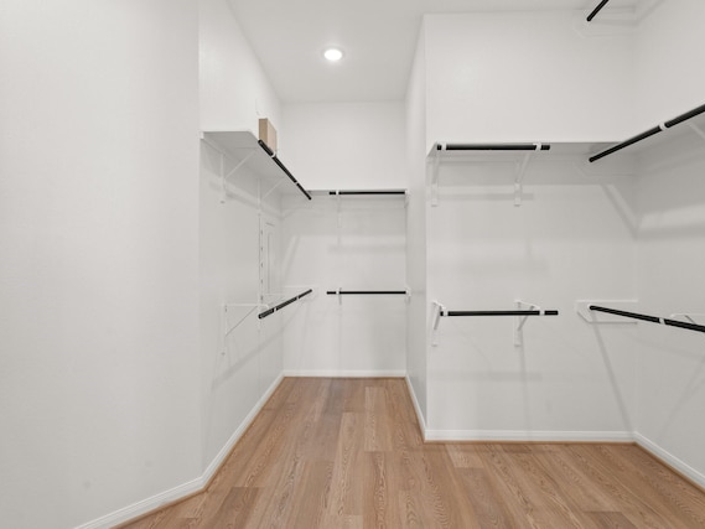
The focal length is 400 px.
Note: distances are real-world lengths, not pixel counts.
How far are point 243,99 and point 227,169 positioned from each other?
2.25 ft

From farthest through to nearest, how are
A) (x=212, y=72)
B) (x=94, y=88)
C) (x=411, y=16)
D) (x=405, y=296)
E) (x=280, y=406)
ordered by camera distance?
(x=405, y=296) → (x=280, y=406) → (x=411, y=16) → (x=212, y=72) → (x=94, y=88)

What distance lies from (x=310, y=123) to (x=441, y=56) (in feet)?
6.22

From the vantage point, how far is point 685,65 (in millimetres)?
2114

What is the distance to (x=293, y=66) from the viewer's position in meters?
3.39

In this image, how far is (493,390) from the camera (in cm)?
261

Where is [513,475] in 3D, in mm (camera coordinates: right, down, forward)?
(896, 1171, 2201)

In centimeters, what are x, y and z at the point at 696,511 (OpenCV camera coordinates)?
(163, 117, 187)

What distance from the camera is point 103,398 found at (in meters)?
1.77

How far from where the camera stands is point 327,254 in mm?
4146

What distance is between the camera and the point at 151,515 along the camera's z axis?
1887mm

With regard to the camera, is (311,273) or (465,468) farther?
(311,273)

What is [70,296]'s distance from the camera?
165 centimetres

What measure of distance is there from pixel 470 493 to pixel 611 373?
130cm

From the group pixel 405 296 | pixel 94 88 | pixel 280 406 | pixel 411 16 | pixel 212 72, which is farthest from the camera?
pixel 405 296

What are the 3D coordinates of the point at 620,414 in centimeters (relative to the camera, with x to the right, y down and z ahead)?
(175, 98, 258)

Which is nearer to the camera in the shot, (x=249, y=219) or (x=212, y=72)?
(x=212, y=72)

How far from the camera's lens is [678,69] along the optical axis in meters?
2.16

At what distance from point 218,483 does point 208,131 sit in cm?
188

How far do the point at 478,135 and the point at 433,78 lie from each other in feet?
1.57

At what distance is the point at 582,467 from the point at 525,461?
1.00 feet

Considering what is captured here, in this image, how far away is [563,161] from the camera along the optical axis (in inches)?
102

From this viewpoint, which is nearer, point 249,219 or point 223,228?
point 223,228
